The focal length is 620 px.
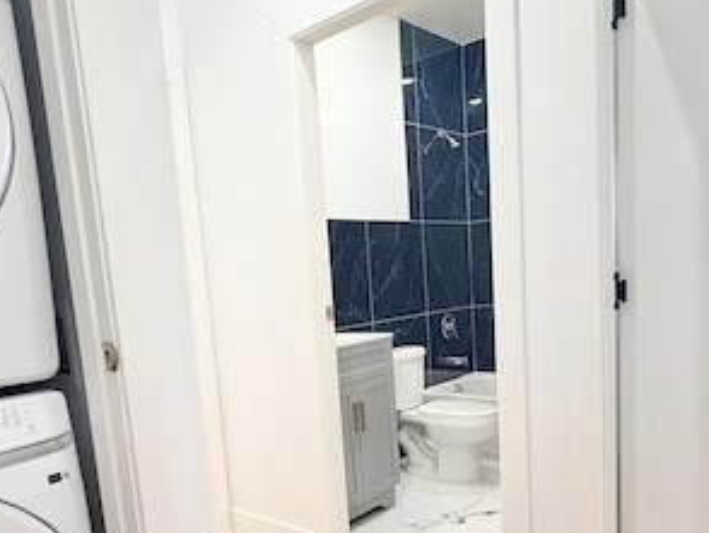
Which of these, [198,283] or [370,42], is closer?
[198,283]

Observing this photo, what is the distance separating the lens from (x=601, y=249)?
1.59 m

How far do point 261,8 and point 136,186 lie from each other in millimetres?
1390

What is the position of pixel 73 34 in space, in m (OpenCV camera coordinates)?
(-0.48, -0.38, 1.10)

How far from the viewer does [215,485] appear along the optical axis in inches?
99.7

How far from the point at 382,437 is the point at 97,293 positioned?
6.35 ft

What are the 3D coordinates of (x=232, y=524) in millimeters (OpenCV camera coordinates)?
(-538, 1142, 2527)

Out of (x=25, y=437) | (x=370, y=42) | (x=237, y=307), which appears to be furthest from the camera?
(x=370, y=42)

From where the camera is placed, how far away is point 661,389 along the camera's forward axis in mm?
1721

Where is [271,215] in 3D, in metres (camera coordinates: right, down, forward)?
(-0.31, -0.16, 2.31)

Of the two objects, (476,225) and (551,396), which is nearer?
(551,396)

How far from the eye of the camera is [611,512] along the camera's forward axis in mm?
1591

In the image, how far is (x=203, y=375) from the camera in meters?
2.56

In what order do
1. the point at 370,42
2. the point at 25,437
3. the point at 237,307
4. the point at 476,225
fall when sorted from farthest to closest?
the point at 476,225 → the point at 370,42 → the point at 237,307 → the point at 25,437

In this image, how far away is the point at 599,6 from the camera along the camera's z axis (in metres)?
1.61

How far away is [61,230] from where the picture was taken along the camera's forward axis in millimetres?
1188

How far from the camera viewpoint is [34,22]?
3.79ft

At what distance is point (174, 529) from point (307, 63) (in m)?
1.65

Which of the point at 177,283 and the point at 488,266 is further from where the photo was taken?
the point at 488,266

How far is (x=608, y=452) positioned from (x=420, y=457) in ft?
5.76

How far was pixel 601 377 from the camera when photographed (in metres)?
1.59

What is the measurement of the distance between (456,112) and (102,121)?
3338mm

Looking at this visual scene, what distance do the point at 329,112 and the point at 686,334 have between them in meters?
2.08
